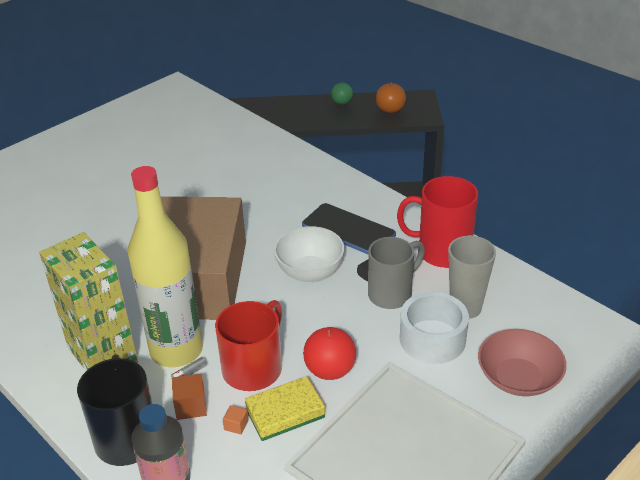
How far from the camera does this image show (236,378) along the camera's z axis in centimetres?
116.2

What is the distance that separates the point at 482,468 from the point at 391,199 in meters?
0.557

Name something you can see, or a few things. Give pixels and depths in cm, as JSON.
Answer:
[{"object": "bottle", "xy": [160, 446], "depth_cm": 99.4}]

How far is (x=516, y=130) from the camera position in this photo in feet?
11.094

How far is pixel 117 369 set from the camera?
1.089 m

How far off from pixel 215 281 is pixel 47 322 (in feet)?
0.874

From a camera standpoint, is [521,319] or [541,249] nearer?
[521,319]

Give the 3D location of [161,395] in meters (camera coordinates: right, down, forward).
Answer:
(-0.212, 0.208, 1.171)

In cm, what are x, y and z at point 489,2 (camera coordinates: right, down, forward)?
(77.2, -108.1, 398.2)

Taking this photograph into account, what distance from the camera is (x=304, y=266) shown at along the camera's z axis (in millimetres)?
1360

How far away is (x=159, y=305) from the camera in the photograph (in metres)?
1.134

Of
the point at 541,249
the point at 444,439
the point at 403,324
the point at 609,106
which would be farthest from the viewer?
the point at 609,106

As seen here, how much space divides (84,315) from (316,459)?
0.344m

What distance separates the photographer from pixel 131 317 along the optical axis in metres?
1.288

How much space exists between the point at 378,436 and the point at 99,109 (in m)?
0.968

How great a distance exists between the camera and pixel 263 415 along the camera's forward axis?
3.641 ft

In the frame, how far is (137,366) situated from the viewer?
107.1cm

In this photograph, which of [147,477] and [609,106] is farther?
[609,106]
